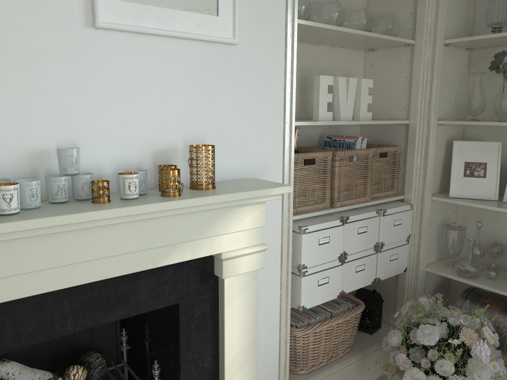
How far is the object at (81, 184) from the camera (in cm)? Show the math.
Endpoints: (82, 172), (81, 200)
Actual span ≈ 7.8 cm
Span in pixels = √((82 − 81)² + (200 − 172)²) = 28 px
Focal length ≈ 440 px
Depth = focal length × actual span / span in pixels = 440 × 7.8 / 28 = 122.6 cm
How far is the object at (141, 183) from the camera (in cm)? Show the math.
Endpoints: (139, 169), (139, 195)
Actual span ≈ 7.7 cm
Span in pixels = 195 − 169 = 26 px
Depth = focal length × actual span / span in pixels = 440 × 7.7 / 26 = 130.3 cm
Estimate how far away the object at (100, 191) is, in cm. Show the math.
Endpoints: (100, 179), (100, 203)
Actual span ≈ 6.4 cm
Span in pixels = 203 − 179 = 24 px
Depth = focal length × actual span / span in pixels = 440 × 6.4 / 24 = 117.3 cm
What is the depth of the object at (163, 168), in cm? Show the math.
Endpoints: (176, 165), (158, 189)
Actual span ≈ 9.5 cm
Span in pixels = √((176 − 158)² + (189 − 165)²) = 30 px
Depth = focal length × actual span / span in pixels = 440 × 9.5 / 30 = 139.3 cm
